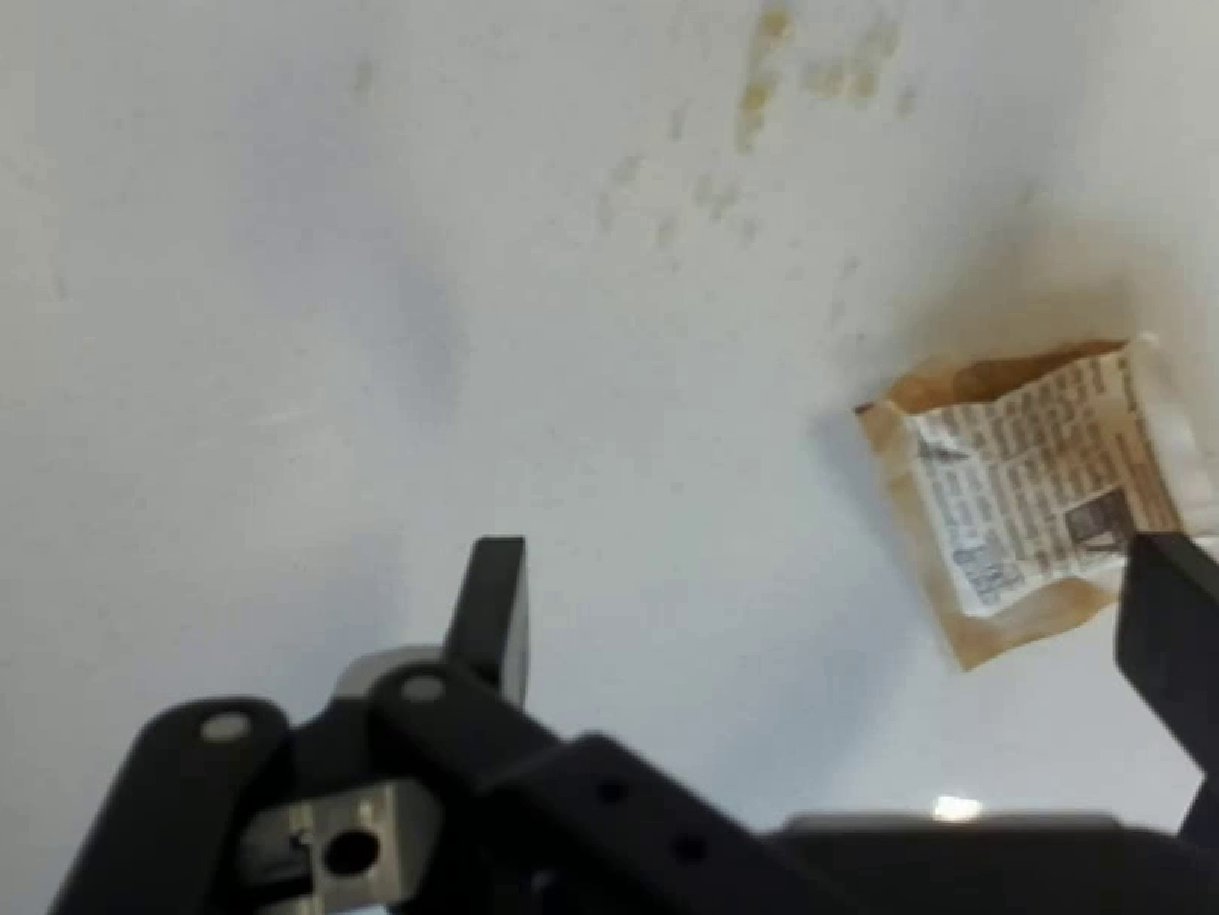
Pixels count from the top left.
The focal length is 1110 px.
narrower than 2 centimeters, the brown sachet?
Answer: no
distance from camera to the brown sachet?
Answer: 18.0 centimeters
